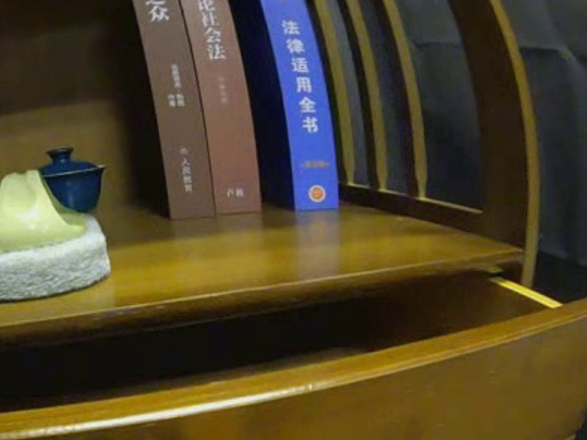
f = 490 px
The shelf seen at (243, 259) is how far from the sponge seen at (33, 259) (cm)? Just the number. 10.6
Which one is less deep in the scene, the sponge seen at (33, 259) or the shelf seen at (243, 259)? sponge
What's the distance from my viewpoint to point (228, 291) (cm)? Just the number. 20.1
Which is farther away in this picture, point (319, 220) or point (216, 241)? point (319, 220)
How far from the camera would you say point (390, 422) is (cm)? Just the number. 14.0
